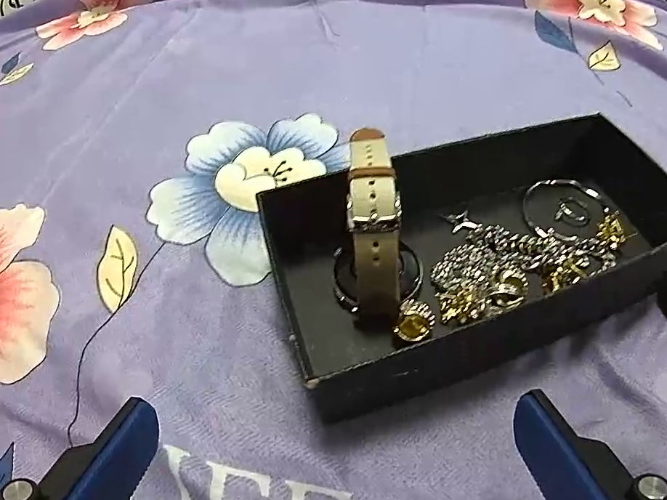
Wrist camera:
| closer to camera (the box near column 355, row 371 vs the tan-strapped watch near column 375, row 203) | The box. |
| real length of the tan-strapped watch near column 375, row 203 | 8.3 centimeters. |
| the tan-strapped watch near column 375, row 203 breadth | 1.9 centimeters. |
